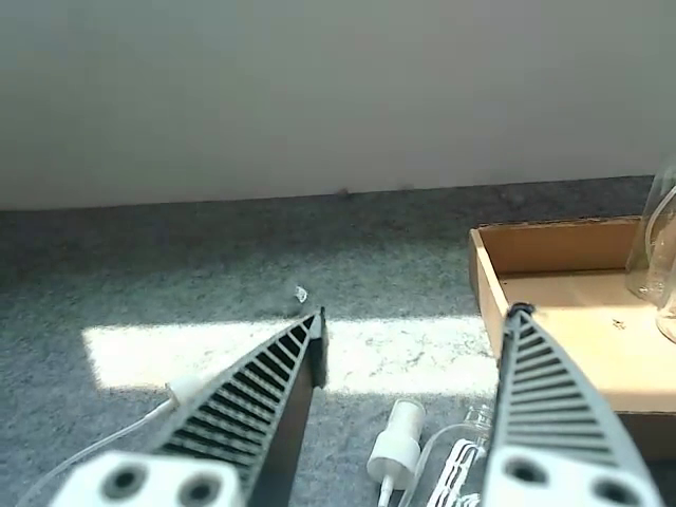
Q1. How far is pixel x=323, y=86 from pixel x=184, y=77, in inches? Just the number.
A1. 4.9

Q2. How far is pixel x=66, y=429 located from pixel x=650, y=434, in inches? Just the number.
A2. 11.9

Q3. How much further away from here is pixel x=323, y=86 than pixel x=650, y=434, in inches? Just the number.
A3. 8.3

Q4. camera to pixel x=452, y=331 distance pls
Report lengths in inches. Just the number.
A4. 12.2

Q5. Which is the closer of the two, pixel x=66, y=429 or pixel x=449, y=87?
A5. pixel x=66, y=429

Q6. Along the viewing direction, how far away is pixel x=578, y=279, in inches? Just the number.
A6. 13.3

